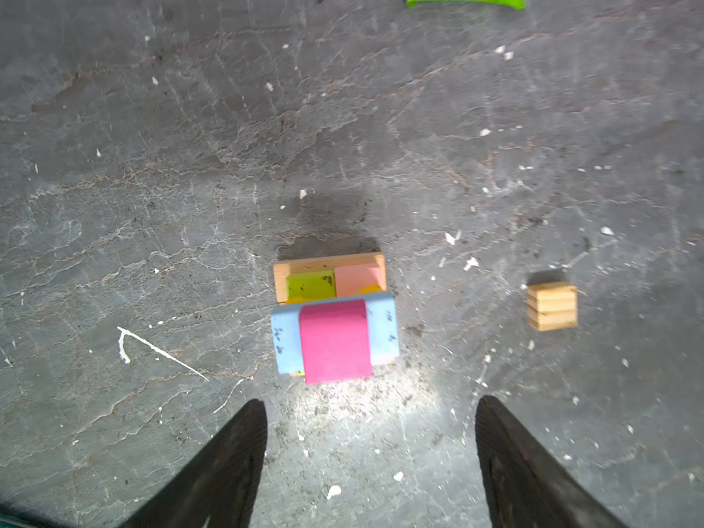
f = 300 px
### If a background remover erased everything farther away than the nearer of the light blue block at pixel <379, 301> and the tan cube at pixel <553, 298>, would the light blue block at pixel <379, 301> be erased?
no

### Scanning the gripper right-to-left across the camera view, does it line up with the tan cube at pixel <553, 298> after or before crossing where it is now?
before

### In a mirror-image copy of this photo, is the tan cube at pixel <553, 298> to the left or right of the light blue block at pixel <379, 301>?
left

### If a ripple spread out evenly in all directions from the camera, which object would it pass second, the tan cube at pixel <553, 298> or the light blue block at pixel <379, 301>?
the tan cube

